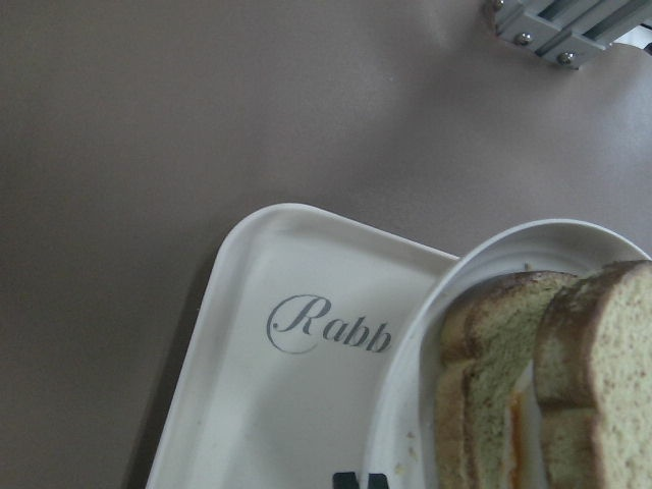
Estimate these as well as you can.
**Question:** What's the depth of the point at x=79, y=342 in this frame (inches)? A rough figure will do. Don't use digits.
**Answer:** seven inches

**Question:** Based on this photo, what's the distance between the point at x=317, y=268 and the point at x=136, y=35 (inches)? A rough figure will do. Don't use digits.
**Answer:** five inches

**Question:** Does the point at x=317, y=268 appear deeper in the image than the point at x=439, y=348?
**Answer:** yes

